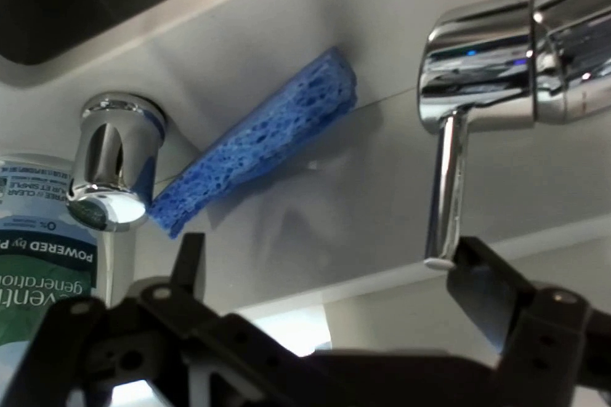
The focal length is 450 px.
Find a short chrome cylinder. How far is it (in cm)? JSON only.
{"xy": [119, 157], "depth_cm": 22.2}
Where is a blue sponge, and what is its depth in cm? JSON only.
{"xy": [262, 138], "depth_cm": 18.5}
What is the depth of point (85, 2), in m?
0.319
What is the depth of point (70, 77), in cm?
22.7
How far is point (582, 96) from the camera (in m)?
0.152
